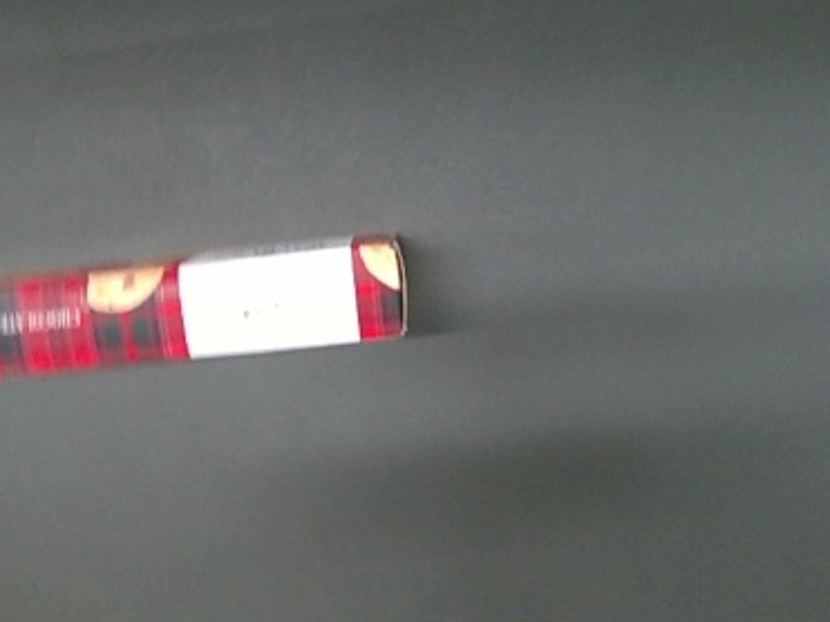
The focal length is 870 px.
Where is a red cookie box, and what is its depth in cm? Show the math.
Position in the image: (135, 314)
Opposite edges: (129, 268), (139, 363)
Size in pixels = sqrt((139 - 129)^2 + (363 - 268)^2) = 96 px
Actual size ≈ 4.0 cm
Distance = focal length * actual size / size in pixels = 870 * 4.0 / 96 = 36.2 cm
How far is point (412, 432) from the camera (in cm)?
45.2
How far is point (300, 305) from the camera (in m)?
0.36
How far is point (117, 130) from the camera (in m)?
0.43
